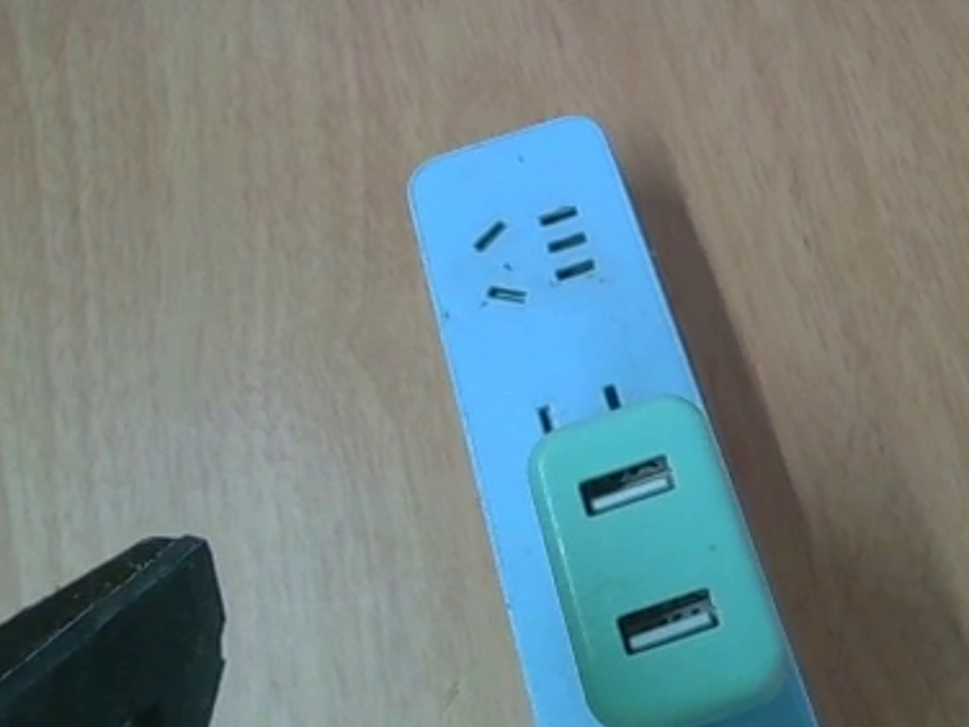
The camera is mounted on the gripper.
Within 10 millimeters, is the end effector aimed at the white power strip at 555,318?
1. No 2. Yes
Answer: 1
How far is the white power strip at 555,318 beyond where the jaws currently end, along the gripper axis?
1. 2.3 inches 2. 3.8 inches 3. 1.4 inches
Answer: 2
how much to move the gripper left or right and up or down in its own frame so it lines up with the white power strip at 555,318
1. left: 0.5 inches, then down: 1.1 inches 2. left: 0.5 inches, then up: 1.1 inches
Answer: 1
